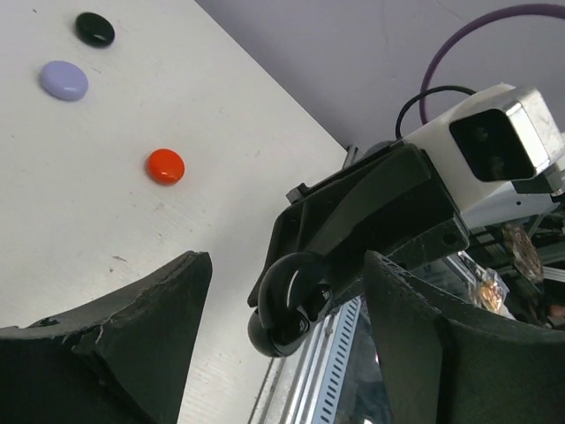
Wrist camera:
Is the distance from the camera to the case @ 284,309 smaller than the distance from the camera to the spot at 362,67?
yes

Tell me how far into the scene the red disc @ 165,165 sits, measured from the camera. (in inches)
17.8in

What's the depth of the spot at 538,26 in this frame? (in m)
0.541m

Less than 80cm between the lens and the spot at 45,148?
yes

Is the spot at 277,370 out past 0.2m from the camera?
yes

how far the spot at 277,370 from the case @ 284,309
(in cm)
35.4cm

